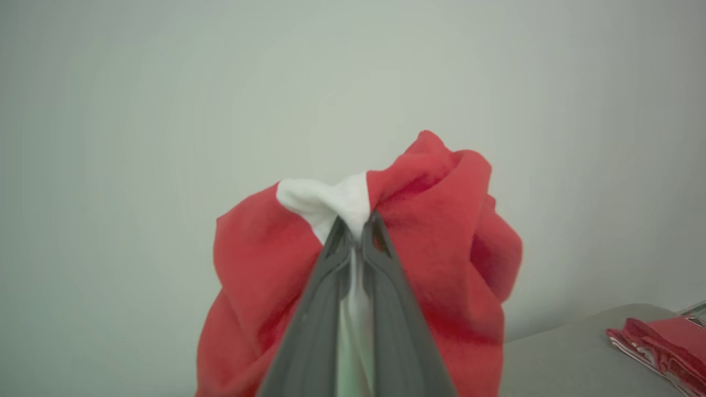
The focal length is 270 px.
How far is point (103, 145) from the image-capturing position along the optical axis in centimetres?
31.6

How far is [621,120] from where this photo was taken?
1.682ft

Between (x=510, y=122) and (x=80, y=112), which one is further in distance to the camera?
(x=510, y=122)

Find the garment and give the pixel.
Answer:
(447, 264)

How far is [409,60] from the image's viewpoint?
1.241 feet

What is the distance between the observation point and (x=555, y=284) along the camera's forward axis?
0.590 meters

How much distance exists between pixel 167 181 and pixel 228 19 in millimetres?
217

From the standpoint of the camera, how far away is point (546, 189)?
1.672ft

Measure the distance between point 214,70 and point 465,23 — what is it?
36.0 cm

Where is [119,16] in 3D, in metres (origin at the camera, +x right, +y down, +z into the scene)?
(-0.267, -0.224, 0.287)

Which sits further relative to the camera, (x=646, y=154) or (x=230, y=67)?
(x=646, y=154)

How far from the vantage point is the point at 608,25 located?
0.444 m

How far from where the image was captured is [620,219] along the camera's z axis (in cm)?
59.2

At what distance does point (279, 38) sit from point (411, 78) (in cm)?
18.9

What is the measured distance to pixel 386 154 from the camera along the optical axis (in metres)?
0.408

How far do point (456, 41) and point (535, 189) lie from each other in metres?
0.313

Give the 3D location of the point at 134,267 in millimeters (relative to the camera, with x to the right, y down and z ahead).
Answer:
(-305, 79, 363)

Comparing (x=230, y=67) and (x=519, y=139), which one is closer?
(x=230, y=67)
